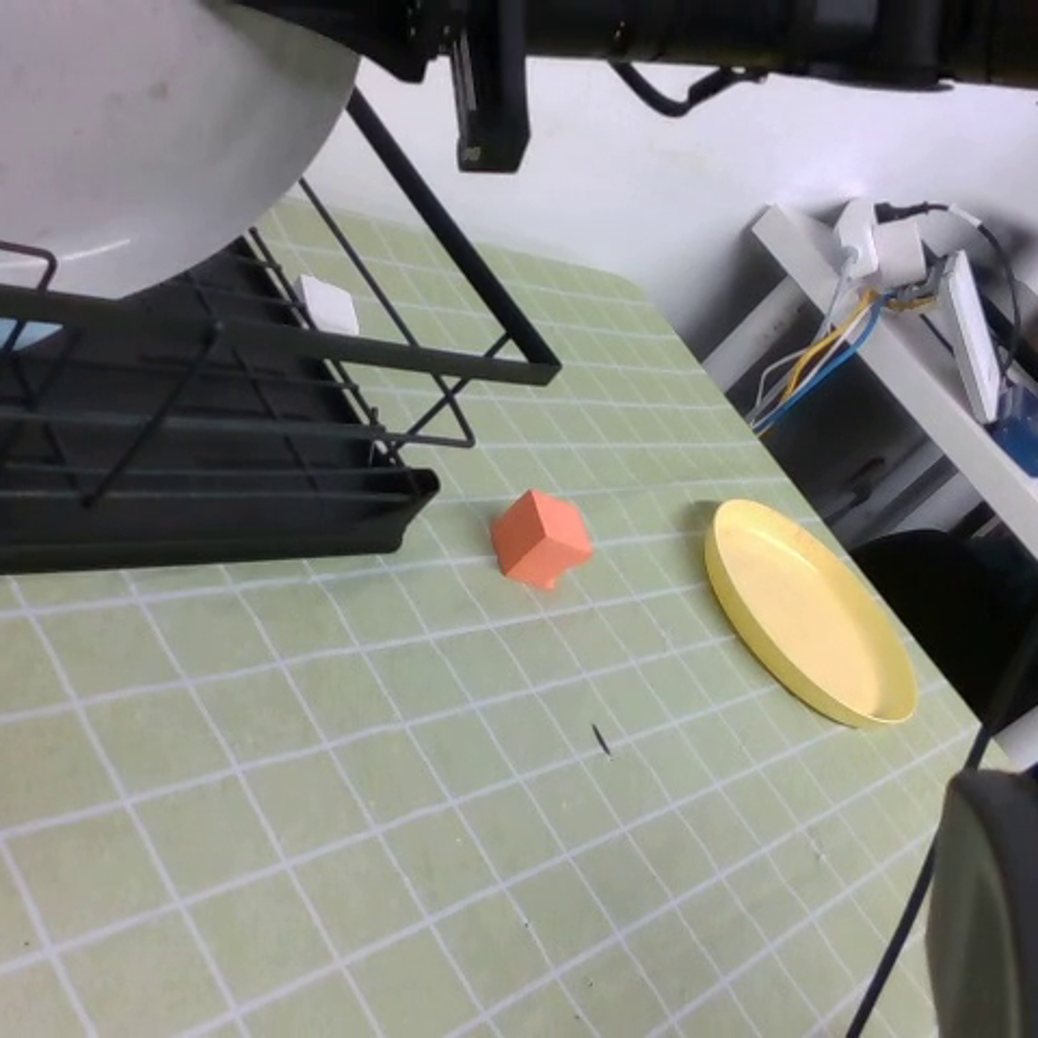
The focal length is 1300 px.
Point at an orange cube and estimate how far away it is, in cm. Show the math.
Position in the image: (541, 539)
Opposite edges: (502, 568), (578, 510)
Size in the image = sqrt((578 - 502)^2 + (568 - 510)^2) = 96 px
Physical size ≈ 5.5 cm
Depth = focal length * physical size / size in the image = 1300 * 5.5 / 96 = 74.5 cm
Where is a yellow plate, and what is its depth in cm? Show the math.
Position in the image: (807, 608)
Opposite edges: (709, 520), (906, 717)
Size in the image = sqrt((906 - 709)^2 + (717 - 520)^2) = 279 px
Physical size ≈ 19.2 cm
Depth = focal length * physical size / size in the image = 1300 * 19.2 / 279 = 89.5 cm
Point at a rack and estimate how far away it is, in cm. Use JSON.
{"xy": [130, 455], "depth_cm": 47.9}
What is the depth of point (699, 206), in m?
1.210
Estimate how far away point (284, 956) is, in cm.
45.4
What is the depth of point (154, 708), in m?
0.492
